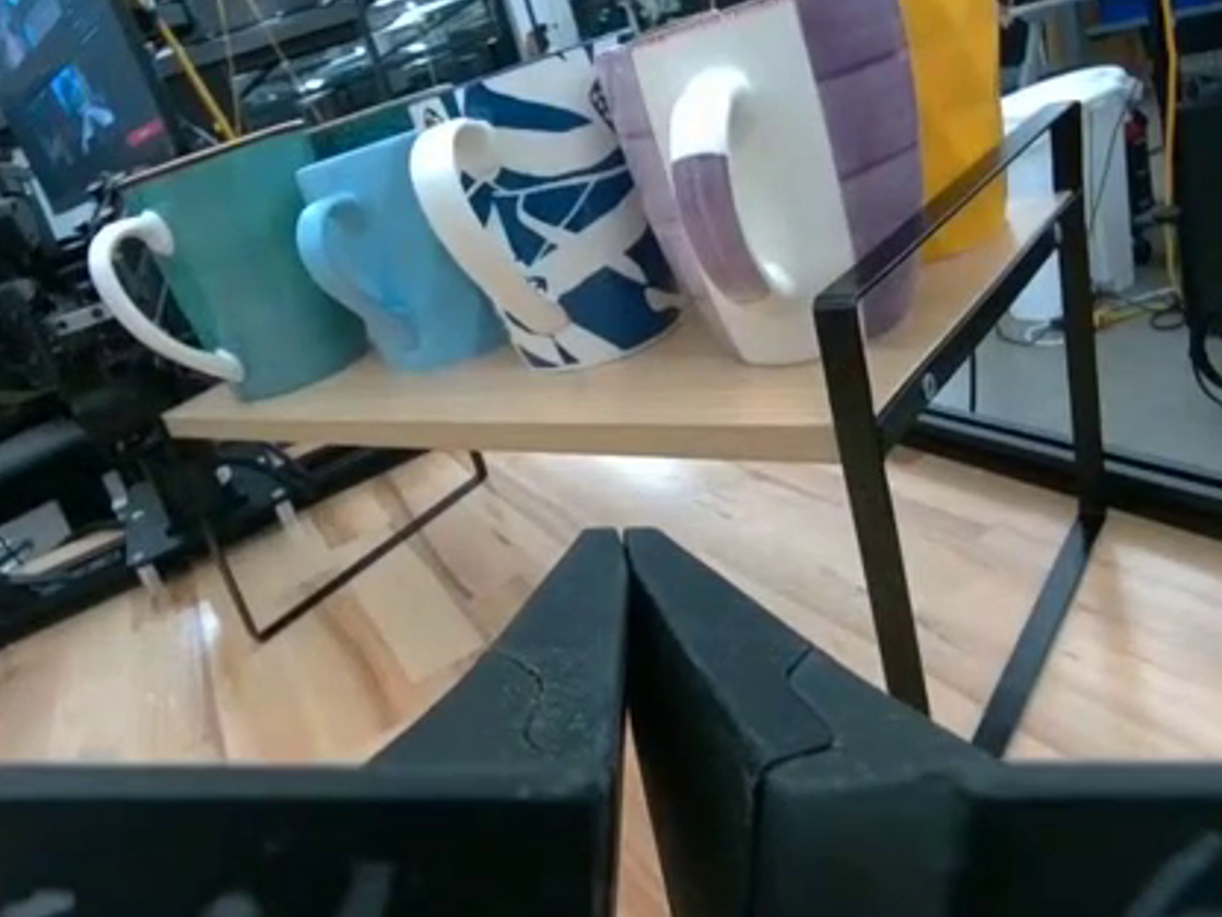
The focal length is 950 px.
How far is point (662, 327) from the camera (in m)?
0.355
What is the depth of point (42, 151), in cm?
133.2
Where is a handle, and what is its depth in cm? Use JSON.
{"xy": [450, 157], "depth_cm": 30.0}
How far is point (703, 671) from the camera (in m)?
0.072
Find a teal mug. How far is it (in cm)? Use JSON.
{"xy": [215, 204], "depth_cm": 43.6}
